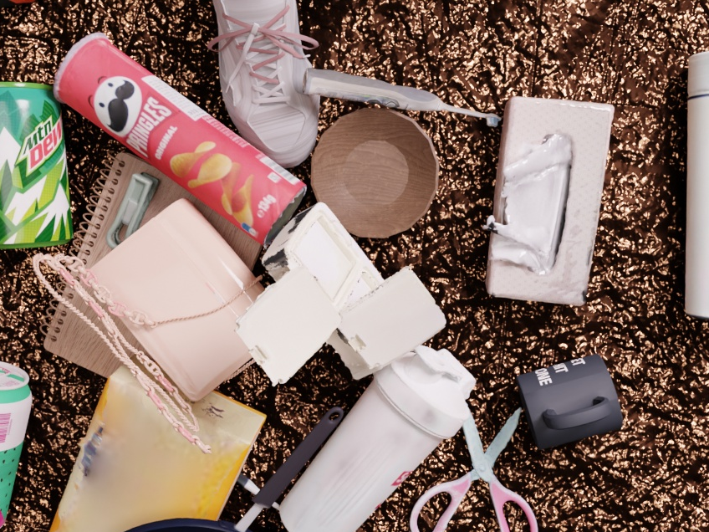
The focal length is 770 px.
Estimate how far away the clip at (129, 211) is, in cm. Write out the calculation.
Edge pixels: (144, 172), (112, 248)
Real size across the line of sight ≈ 7.6 cm
Size in pixels = √((144 − 112)² + (248 − 172)²) = 82 px
Distance from the camera = focal length × real size / size in pixels = 770 × 7.6 / 82 = 71.4 cm
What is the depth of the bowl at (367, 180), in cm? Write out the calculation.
Edge pixels: (374, 107), (374, 238)
Real size across the line of sight ≈ 12.0 cm
Size in pixels = 238 − 107 = 131 px
Distance from the camera = focal length × real size / size in pixels = 770 × 12.0 / 131 = 70.5 cm
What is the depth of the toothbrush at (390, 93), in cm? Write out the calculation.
Edge pixels: (304, 83), (501, 118)
Real size across the line of sight ≈ 17.8 cm
Size in pixels = √((501 − 304)² + (118 − 83)²) = 200 px
Distance from the camera = focal length × real size / size in pixels = 770 × 17.8 / 200 = 68.5 cm
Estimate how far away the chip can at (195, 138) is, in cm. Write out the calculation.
Edge pixels: (65, 55), (288, 221)
Real size across the line of sight ≈ 24.9 cm
Size in pixels = √((288 − 65)² + (221 − 55)²) = 278 px
Distance from the camera = focal length × real size / size in pixels = 770 × 24.9 / 278 = 69.0 cm
